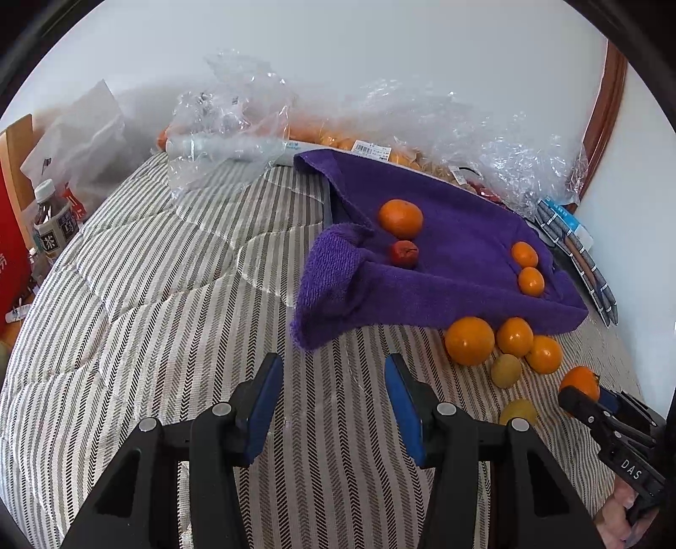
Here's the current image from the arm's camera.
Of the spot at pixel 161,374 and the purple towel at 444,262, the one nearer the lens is the spot at pixel 161,374.
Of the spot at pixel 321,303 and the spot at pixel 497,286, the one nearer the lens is the spot at pixel 321,303.
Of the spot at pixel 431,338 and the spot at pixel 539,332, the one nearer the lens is the spot at pixel 431,338.
